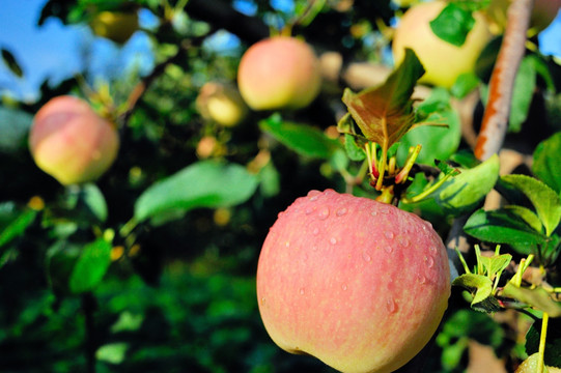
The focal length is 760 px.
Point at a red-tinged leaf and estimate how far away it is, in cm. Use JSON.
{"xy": [387, 104], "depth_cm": 33.5}
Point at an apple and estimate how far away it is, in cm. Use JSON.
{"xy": [72, 141], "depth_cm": 60.3}
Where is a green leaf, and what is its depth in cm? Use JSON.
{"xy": [197, 190], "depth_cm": 54.9}
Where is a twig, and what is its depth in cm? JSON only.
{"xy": [157, 74], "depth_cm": 63.4}
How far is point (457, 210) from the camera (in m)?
0.376
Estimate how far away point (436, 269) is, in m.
0.352
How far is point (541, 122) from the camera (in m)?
0.553
